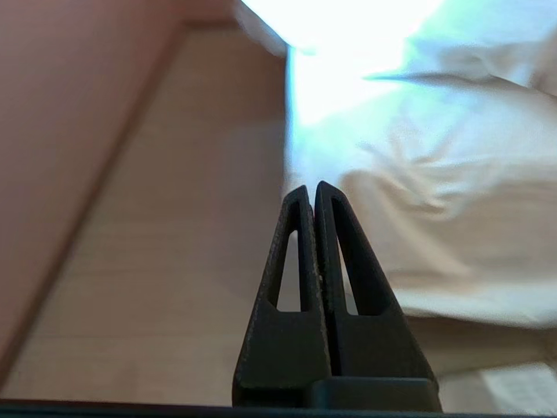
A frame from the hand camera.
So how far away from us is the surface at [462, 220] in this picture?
0.486 m from the camera.
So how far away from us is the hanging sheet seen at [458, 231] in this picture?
0.500 m from the camera.
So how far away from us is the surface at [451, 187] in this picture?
0.466 m from the camera.
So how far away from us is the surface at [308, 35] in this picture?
0.642 m from the camera.
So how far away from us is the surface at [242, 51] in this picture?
2.107 m from the camera.
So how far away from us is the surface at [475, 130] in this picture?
0.466 m from the camera.
